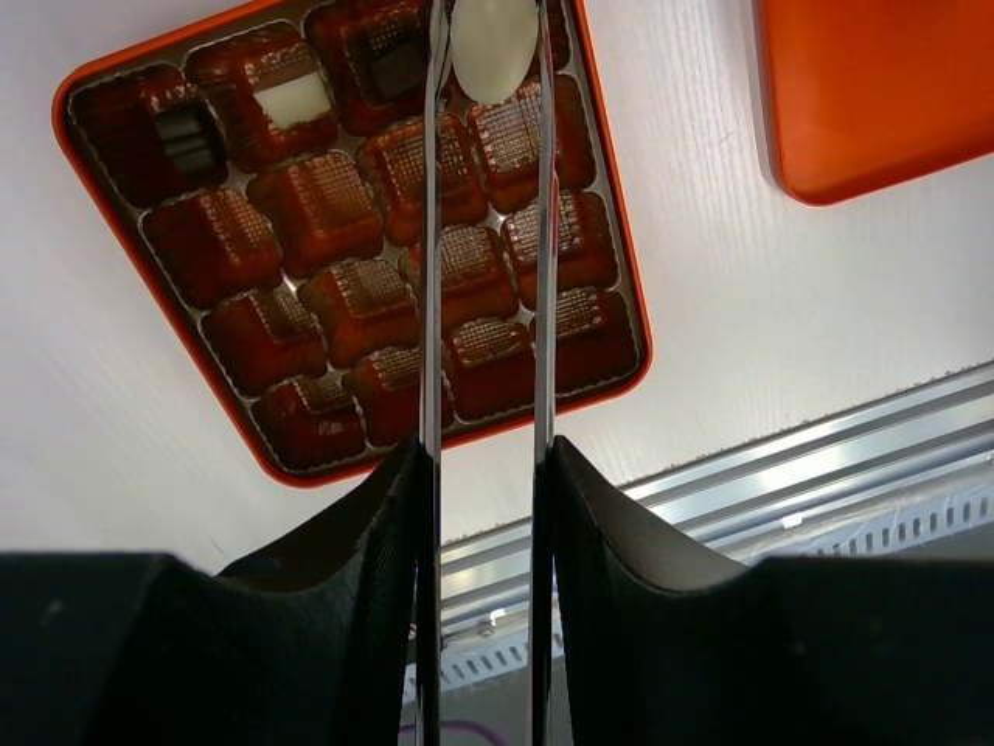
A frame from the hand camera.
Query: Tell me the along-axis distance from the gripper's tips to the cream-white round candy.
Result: roughly 11.7cm
